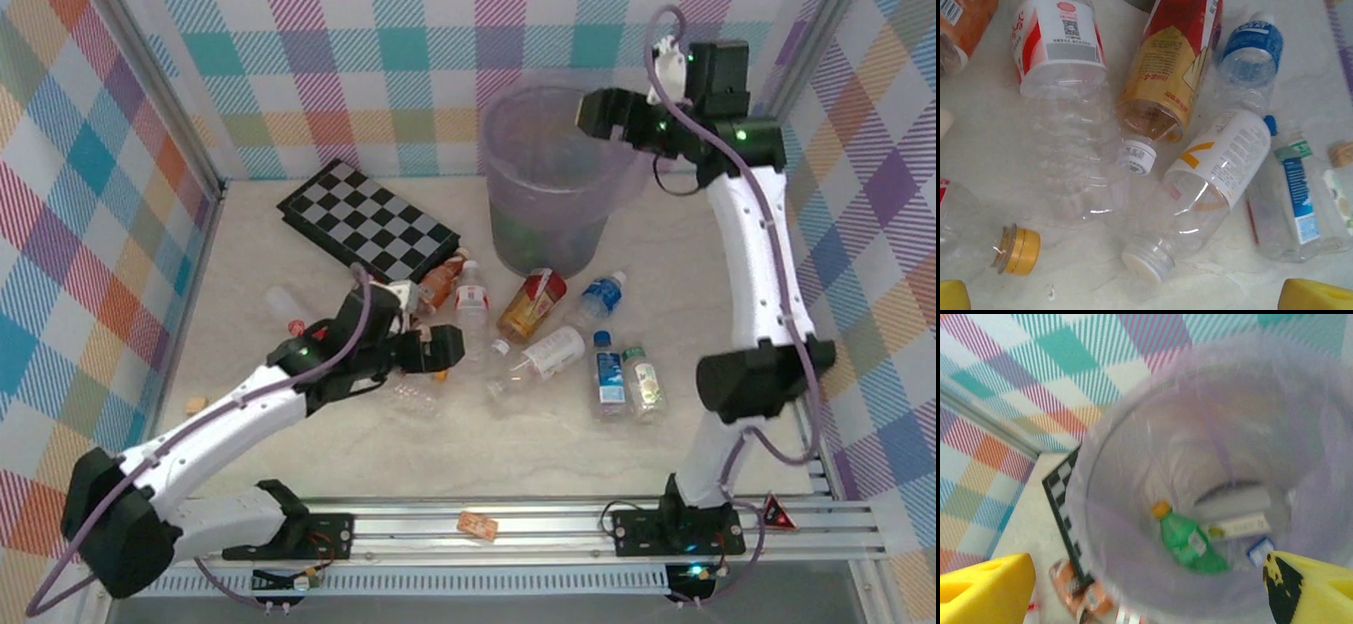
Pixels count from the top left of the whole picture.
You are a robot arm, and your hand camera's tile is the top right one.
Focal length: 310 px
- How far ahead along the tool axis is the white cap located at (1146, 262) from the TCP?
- roughly 11 cm
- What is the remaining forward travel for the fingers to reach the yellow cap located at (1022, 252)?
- roughly 8 cm
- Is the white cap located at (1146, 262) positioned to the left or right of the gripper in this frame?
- right
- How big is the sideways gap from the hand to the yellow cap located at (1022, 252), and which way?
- left by 6 cm
